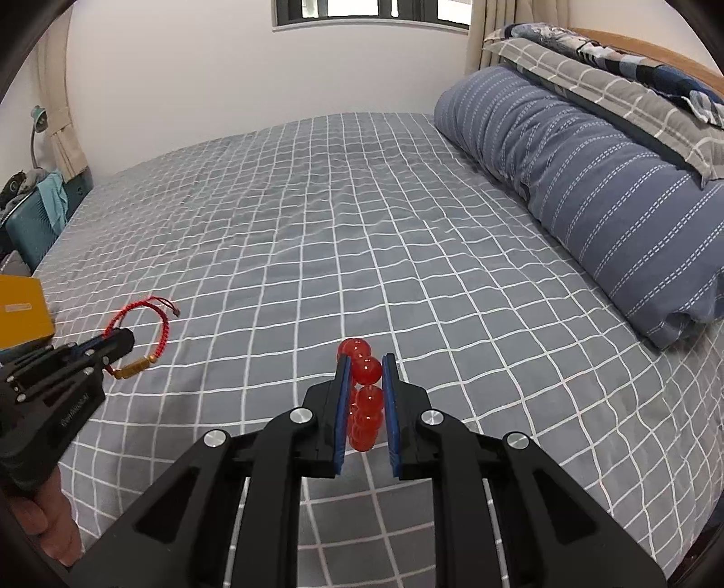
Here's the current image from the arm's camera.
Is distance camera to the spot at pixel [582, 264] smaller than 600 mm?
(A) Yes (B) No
(A)
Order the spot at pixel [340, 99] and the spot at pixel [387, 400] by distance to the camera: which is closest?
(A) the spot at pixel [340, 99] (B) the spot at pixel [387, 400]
(B)
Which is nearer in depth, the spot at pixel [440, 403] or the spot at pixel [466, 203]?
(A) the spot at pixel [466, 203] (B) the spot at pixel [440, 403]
(B)
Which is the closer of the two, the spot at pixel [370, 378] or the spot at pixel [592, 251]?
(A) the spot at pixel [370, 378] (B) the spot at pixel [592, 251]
(A)
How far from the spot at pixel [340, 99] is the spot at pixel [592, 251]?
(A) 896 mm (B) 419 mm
(A)
